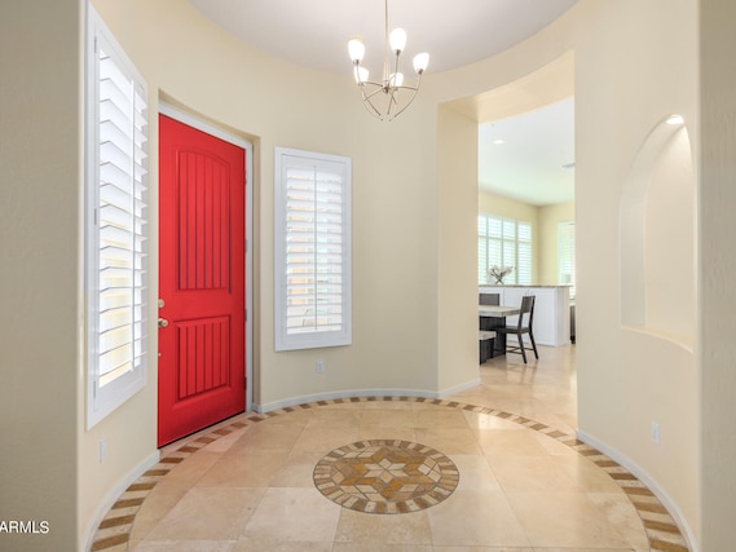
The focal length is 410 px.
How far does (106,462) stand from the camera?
2.11 metres

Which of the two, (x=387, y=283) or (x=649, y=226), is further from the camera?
(x=387, y=283)

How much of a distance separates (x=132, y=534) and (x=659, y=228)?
3243mm

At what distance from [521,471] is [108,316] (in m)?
2.50

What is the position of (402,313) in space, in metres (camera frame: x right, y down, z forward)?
(0.35, 0.37, 4.09)

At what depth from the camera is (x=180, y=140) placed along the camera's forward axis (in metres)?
2.97

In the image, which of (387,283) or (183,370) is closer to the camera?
(183,370)

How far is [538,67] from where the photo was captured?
3.30 meters

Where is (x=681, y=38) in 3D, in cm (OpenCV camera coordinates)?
(148, -112, 193)

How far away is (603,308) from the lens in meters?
2.77

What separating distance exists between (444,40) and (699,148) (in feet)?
7.83

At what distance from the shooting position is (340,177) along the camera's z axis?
3941 mm

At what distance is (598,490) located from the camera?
7.48 feet

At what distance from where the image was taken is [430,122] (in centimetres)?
401

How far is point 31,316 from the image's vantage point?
1684mm

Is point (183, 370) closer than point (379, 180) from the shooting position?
Yes

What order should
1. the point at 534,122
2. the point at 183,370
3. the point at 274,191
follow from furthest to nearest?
the point at 534,122
the point at 274,191
the point at 183,370

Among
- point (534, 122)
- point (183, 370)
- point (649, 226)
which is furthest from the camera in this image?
point (534, 122)

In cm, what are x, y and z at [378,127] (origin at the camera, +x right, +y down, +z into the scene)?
(10, -147, 407)

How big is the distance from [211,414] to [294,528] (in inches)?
63.7

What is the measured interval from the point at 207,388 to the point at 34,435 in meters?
1.60

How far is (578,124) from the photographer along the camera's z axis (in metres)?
3.00

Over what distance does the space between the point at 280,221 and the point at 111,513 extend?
2.34 m
